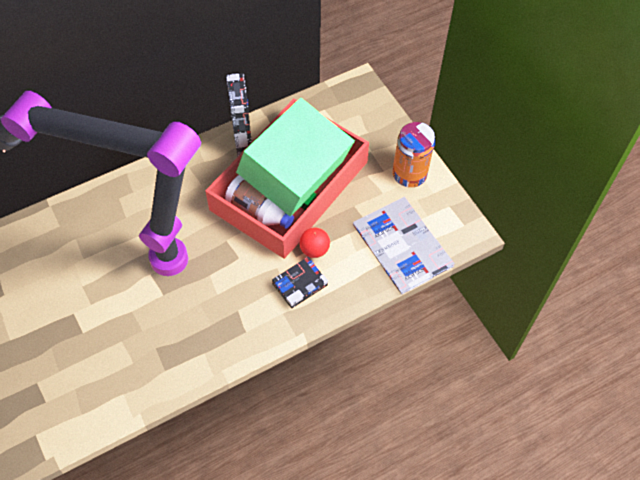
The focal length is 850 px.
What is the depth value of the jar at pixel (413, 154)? The image puts the jar at pixel (413, 154) at a depth of 5.6 ft.
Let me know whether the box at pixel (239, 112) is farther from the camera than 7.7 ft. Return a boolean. false
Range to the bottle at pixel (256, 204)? The camera depth at the bottle at pixel (256, 204) is 5.7 ft.
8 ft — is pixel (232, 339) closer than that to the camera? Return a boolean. true
